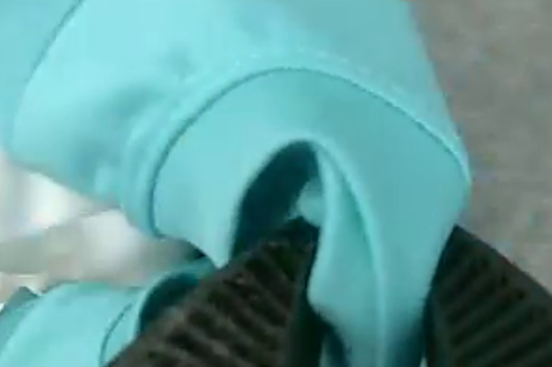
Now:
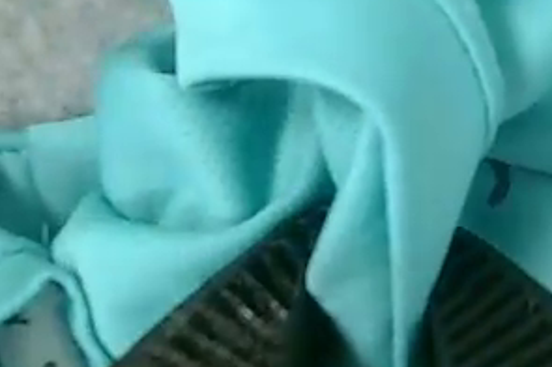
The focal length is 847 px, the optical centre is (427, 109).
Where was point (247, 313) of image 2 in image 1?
on the gripper
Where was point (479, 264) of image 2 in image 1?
moved
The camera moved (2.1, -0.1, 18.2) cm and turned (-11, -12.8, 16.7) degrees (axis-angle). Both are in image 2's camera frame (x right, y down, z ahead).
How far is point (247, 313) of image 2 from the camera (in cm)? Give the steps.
Same point in image 1: it moves with the camera, so can't triangulate
Depth ≈ 10.2 cm
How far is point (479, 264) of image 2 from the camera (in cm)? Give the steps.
Same point in image 1: it moved, so can't triangulate
Depth ≈ 11.5 cm
